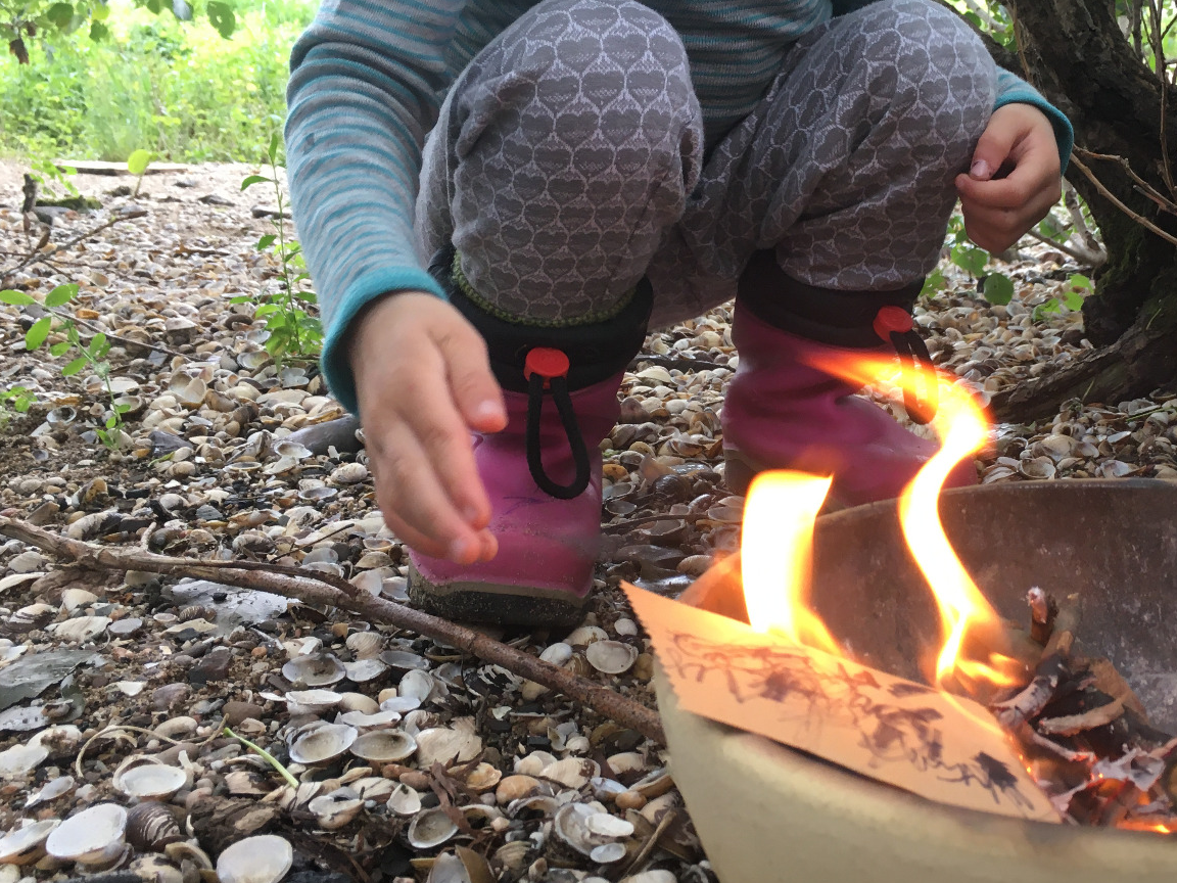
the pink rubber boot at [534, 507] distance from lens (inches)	29.3
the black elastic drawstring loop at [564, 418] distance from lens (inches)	28.2
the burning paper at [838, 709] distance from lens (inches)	16.4
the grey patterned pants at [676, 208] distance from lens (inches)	27.9
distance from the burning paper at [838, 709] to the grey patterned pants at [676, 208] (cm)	34.8
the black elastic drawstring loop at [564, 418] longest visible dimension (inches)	2.8
